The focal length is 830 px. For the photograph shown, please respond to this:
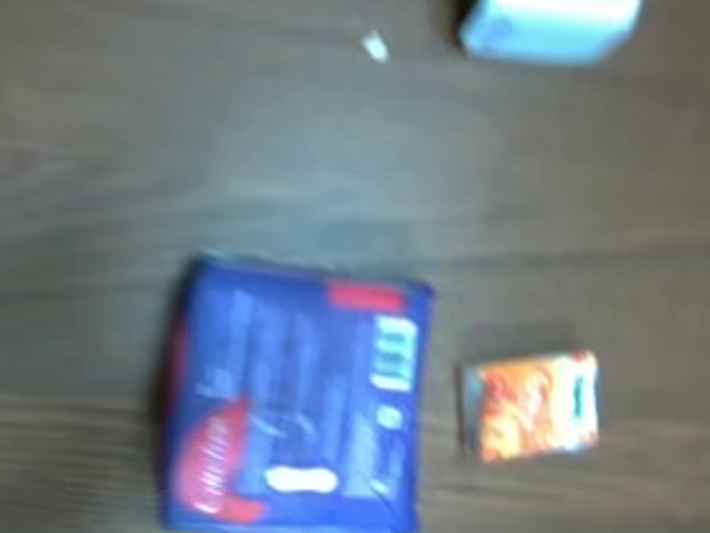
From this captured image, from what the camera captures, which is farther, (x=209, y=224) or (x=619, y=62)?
(x=619, y=62)

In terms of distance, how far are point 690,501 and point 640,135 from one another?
0.746 ft

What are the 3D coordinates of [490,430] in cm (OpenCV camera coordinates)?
(7.4, 8.7, 44.5)

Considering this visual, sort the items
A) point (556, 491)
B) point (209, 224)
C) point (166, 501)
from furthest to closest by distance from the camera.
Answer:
point (556, 491) > point (209, 224) > point (166, 501)

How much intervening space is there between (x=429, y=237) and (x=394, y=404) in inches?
4.30

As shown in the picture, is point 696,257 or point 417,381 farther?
point 696,257

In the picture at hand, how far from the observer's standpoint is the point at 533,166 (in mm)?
487

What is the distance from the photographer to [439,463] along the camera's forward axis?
0.468m

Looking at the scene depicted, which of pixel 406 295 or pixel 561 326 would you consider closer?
pixel 406 295

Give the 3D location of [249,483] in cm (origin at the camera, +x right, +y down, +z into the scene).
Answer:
(-4.7, 9.9, 38.6)

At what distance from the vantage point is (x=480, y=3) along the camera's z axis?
16.99 inches

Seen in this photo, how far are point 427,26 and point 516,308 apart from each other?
17.3 centimetres

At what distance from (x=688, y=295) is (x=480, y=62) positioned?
0.642 ft

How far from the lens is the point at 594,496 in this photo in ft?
1.605

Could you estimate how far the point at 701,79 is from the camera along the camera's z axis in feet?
1.693

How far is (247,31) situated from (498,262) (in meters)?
0.194

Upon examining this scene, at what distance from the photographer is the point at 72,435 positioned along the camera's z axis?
1.394 ft

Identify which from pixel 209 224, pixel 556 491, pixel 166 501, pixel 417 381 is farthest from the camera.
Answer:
pixel 556 491

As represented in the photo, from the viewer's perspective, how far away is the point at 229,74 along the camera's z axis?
448mm

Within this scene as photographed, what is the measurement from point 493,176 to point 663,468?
206mm

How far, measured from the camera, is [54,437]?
16.65 inches

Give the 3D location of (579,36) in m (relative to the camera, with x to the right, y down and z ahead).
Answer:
(0.126, -0.128, 0.447)

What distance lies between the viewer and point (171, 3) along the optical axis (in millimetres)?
442
